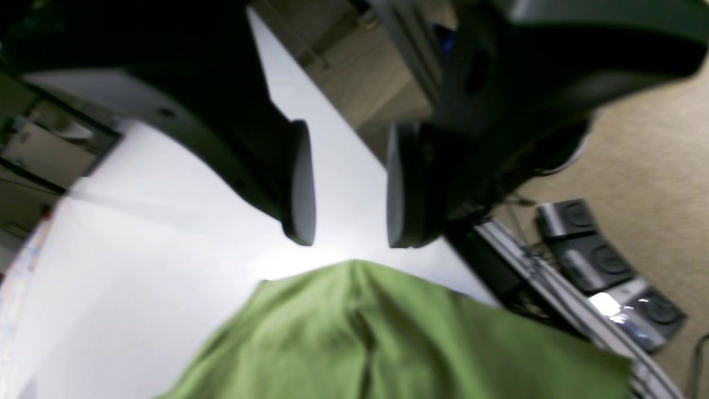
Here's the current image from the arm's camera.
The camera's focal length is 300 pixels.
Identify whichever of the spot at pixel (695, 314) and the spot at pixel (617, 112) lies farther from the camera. the spot at pixel (617, 112)
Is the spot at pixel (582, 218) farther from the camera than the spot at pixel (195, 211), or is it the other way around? the spot at pixel (582, 218)
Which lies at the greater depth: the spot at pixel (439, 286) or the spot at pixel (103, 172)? the spot at pixel (103, 172)
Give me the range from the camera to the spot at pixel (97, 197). 645 mm
